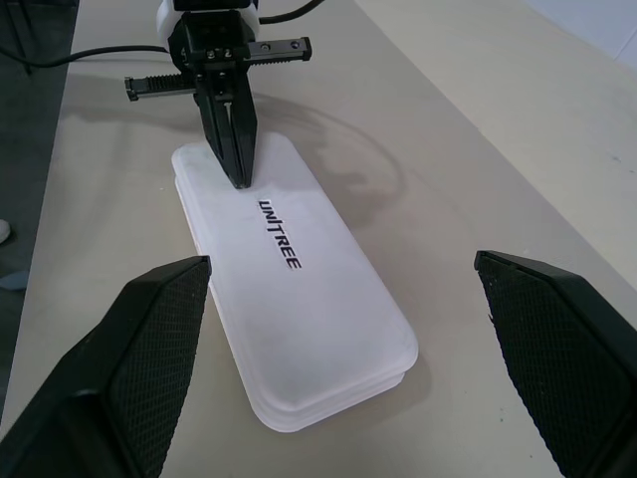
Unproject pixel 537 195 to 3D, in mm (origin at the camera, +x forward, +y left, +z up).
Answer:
(339, -197, 37)

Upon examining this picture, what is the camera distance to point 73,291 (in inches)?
8.66

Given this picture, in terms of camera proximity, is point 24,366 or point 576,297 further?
point 24,366

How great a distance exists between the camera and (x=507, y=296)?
0.087m

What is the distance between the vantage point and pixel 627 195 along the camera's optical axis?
360 millimetres

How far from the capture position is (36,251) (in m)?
0.234

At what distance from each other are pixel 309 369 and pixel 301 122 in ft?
0.743

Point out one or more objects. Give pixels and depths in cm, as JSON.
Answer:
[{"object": "lettering", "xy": [280, 235], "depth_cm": 23.5}]

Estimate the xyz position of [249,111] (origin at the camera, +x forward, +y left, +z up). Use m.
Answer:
(0.253, 0.041, 0.083)

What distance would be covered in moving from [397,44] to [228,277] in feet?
1.393

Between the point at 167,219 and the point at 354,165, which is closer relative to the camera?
the point at 167,219

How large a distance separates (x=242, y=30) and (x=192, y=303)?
20.7cm

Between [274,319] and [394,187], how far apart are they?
15.7 cm

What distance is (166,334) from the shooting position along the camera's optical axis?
7.2 cm

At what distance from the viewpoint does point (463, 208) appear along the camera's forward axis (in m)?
0.306

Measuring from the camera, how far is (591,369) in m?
0.062

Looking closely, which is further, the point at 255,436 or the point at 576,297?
the point at 255,436

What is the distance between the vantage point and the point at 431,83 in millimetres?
445
